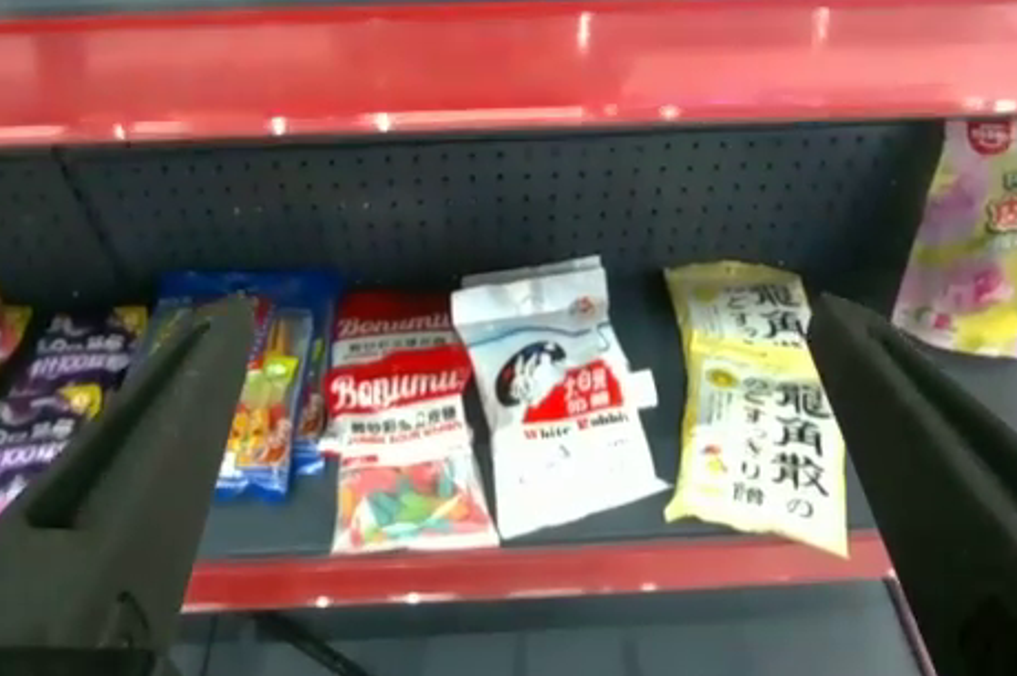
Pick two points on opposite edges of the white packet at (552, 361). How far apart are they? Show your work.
Real span ≈ 21.0 cm
Opposite edges: (534, 278), (585, 515)
Span in the image = √((585 − 534)² + (515 − 278)²) = 242 px
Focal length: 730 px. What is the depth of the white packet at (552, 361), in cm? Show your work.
Distance = focal length × real span ÷ span in the image = 730 × 21.0 ÷ 242 = 63.3 cm
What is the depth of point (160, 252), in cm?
69.6
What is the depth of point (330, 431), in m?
0.615
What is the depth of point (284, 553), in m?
0.555
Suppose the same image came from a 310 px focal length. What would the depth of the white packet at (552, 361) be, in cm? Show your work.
Distance = focal length × real span ÷ span in the image = 310 × 21.0 ÷ 242 = 26.9 cm
